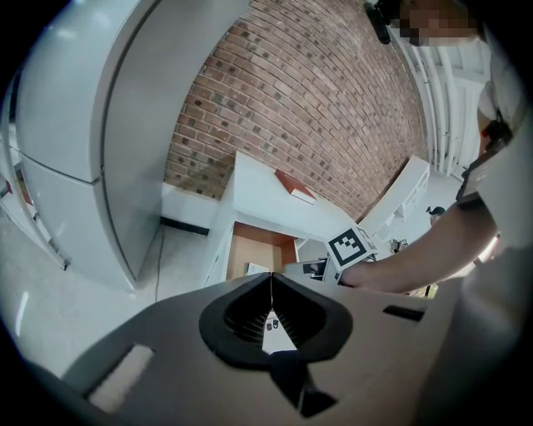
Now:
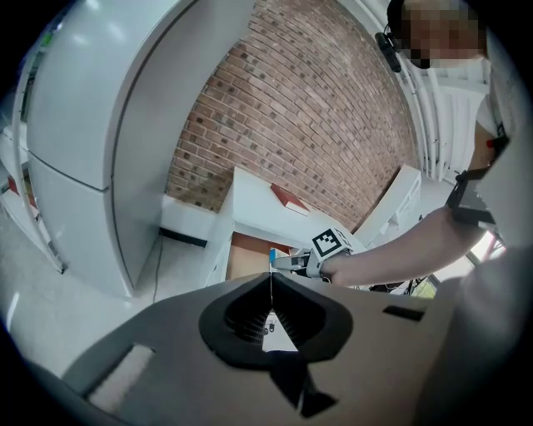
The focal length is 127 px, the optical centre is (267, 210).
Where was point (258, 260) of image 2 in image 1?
[261, 251]
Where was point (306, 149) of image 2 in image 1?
[312, 133]
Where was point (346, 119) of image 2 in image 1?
[355, 103]
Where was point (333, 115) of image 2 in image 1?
[342, 98]
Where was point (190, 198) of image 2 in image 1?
[190, 185]
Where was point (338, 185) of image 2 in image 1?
[345, 173]
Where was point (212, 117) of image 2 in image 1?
[212, 99]
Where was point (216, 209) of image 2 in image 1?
[217, 196]
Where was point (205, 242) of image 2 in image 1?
[207, 230]
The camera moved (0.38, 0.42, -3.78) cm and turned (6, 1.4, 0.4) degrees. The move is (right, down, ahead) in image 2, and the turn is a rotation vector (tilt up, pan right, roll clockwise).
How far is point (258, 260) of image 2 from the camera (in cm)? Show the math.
In image 1: (261, 251)
Lens distortion: small
Without the rotation = (261, 251) rotated by (-6, -1.4, -0.4) degrees = (258, 266)
Shift in y = 266 − 260 = 6 px, too small to triangulate
Estimated depth ≈ 57.0 cm
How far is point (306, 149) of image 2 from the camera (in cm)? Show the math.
In image 1: (312, 133)
Lens distortion: too large to triangulate
Estimated depth ≈ 88.1 cm
